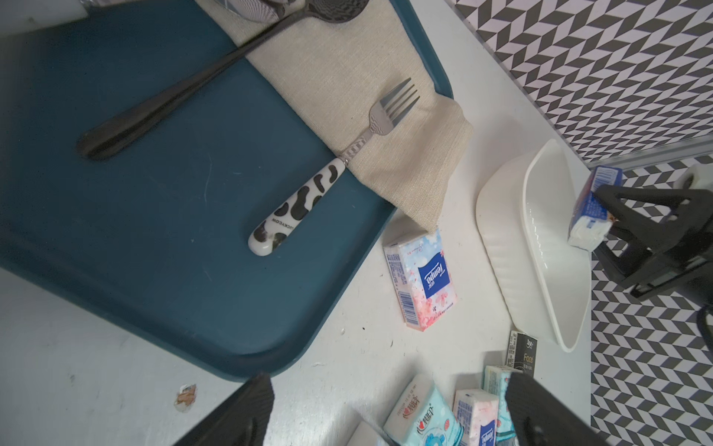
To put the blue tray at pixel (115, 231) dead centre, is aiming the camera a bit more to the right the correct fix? no
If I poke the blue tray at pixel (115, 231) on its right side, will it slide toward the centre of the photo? no
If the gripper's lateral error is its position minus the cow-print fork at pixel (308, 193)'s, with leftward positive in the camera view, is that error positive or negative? negative
